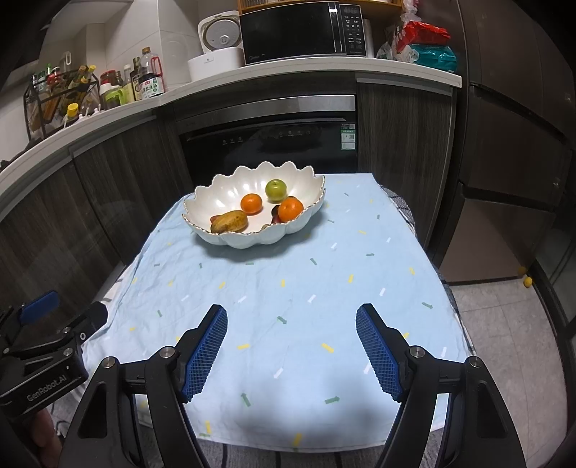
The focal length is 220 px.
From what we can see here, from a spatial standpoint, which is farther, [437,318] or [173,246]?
[173,246]

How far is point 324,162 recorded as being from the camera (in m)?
0.655

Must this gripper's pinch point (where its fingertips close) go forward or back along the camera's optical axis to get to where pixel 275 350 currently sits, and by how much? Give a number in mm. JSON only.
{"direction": "forward", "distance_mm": 106}

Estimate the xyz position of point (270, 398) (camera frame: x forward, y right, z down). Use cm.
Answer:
(19.0, -2.2, 15.4)

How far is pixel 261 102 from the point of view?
54.3 cm

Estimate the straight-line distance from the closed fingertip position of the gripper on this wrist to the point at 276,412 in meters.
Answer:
0.137

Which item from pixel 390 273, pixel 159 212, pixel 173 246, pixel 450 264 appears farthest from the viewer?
pixel 450 264

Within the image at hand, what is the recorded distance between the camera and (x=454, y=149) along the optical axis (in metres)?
0.525

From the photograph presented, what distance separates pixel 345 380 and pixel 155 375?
0.196 meters

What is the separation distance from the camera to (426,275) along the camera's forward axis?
11.00 inches

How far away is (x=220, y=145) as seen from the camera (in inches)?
25.52

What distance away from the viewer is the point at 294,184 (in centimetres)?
49.3

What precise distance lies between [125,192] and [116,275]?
233 mm

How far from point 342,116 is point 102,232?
72.2 cm

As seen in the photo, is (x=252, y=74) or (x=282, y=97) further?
(x=282, y=97)

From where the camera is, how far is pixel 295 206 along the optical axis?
381 mm

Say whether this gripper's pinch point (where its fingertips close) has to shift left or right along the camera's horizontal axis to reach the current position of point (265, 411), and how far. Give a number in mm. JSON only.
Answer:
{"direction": "left", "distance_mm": 28}

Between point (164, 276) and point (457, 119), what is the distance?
881mm

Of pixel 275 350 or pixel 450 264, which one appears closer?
pixel 275 350

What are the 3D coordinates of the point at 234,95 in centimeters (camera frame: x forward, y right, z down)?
(53.2, -16.8, -45.2)

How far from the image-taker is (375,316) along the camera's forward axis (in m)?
0.097

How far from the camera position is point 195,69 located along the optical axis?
653 millimetres

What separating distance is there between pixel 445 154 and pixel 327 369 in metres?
0.728

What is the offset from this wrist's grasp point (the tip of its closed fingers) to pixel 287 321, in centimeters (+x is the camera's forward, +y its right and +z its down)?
(13.5, -0.6, 5.4)

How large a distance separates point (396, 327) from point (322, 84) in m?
0.607

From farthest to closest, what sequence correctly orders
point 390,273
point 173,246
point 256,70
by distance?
1. point 256,70
2. point 173,246
3. point 390,273

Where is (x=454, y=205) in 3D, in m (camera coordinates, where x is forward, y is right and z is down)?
(0.591, 0.552, -0.145)
